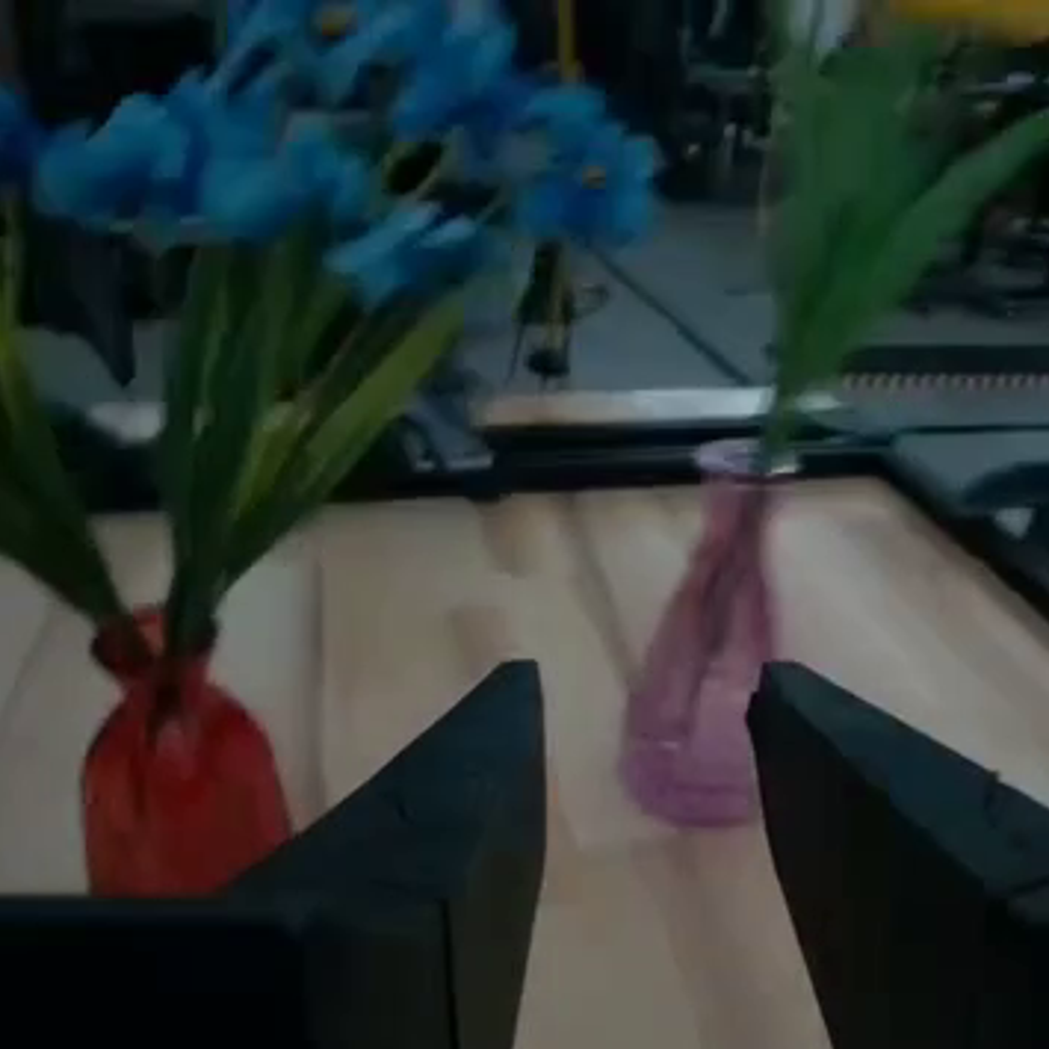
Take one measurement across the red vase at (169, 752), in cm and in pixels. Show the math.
Physical size ≈ 5.2 cm
Opposite edges: (86, 759), (266, 744)
Size in the image = sqrt((266 - 86)^2 + (759 - 744)^2) = 181 px
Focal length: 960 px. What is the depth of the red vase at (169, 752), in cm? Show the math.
Distance from the camera = focal length * physical size / size in the image = 960 * 5.2 / 181 = 27.6 cm
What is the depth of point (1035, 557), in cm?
56.0
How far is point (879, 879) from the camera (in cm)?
7.5
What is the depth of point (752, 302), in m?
4.295
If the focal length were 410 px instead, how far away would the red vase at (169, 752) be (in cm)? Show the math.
Distance from the camera = focal length * physical size / size in the image = 410 * 5.2 / 181 = 11.8 cm
